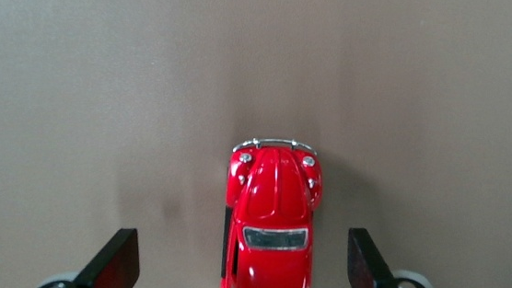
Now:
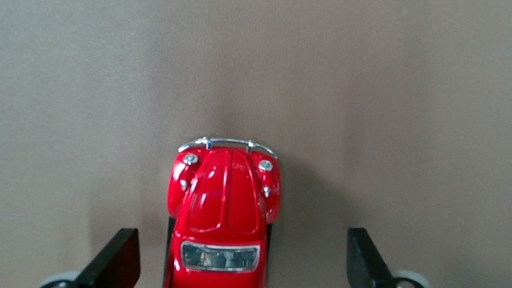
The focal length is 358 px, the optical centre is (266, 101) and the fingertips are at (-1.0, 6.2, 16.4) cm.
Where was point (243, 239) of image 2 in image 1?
[293, 223]
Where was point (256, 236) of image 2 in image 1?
[304, 220]
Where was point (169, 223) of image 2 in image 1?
[226, 211]
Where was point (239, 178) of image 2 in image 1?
[287, 173]
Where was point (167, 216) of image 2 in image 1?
[224, 206]
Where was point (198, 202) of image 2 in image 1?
[254, 194]
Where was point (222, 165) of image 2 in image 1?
[272, 162]
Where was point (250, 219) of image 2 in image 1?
[299, 206]
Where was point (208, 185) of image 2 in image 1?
[262, 179]
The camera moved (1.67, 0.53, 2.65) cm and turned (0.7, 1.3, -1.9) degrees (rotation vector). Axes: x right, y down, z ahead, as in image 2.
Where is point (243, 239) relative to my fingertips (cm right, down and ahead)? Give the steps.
Same point in image 1: (293, 223)
Lens distortion: small
With the camera's turn undone = (293, 223) rotated by (-0.7, -1.3, 1.9) degrees = (281, 228)
Shift in x = 281 - 243 = 38 px
Pixels from centre = 281 - 266 = 15 px
Depth = (focal length × move right - pixels from centre × move ahead) / shift = (358 × 1.67 - 15 × 2.65) / 38 = (597.86 - 39.75) / 38 = 558.11 / 38 = 14.7 cm
Right of the camera = (x - centre x) × depth / focal length = (243 - 266) × 14.7 / 358 = -0.9 cm
Down from the camera = (y - centre y) × depth / focal length = (239 - 101) × 14.7 / 358 = 5.7 cm
From the fingertips = (right, down, depth) - fingertips = (-0.9, 5.7, 14.7) - (-1.0, 6.2, 16.4) = (0.1, -0.5, -1.7) cm
If I closed now, would that point be between the fingertips? yes
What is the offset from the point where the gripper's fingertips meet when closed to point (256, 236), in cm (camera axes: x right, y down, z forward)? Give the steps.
Same point in image 1: (304, 220)
Lens distortion: small
With the camera's turn undone = (304, 220) rotated by (-0.7, -1.3, 1.9) degrees = (292, 226)
Shift in x = 292 - 256 = 36 px
Pixels from centre = 292 - 266 = 26 px
Depth = (focal length × move right - pixels from centre × move ahead) / shift = (358 × 1.67 - 26 × 2.65) / 36 = (597.86 - 68.9) / 36 = 528.96 / 36 = 14.7 cm
Right of the camera = (x - centre x) × depth / focal length = (256 - 266) × 14.7 / 358 = -0.4 cm
Down from the camera = (y - centre y) × depth / focal length = (236 - 101) × 14.7 / 358 = 5.5 cm
From the fingertips = (right, down, depth) - fingertips = (-0.4, 5.5, 14.7) - (-1.0, 6.2, 16.4) = (0.6, -0.7, -1.7) cm
If I closed now, would that point be between the fingertips? yes
